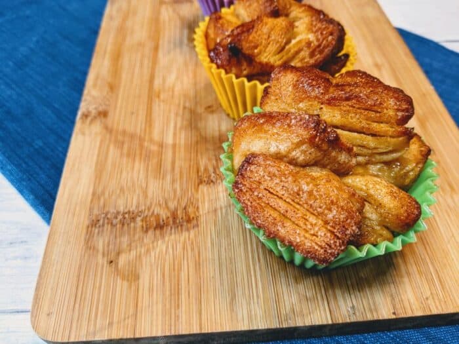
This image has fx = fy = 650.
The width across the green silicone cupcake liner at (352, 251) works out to six centimetres.
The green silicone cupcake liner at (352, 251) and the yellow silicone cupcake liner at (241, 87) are nine centimetres apart.
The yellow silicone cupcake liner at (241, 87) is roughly six centimetres across.
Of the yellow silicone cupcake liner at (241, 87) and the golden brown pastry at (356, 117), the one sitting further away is the yellow silicone cupcake liner.
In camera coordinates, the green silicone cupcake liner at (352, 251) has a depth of twenty-one centimetres.
